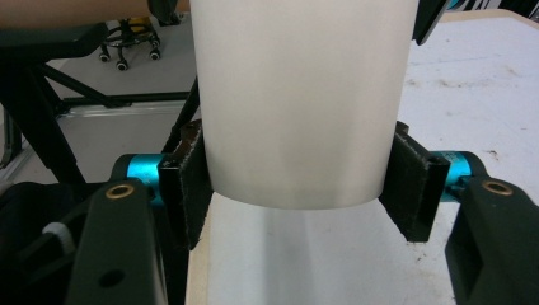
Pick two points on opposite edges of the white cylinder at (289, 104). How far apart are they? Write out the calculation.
Real size ≈ 5.9 cm
Edges: (201, 104), (398, 104)
Apparent size = 398 − 201 = 197 px
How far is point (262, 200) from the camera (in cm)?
8.2
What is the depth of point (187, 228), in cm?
8.0
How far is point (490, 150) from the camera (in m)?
0.256
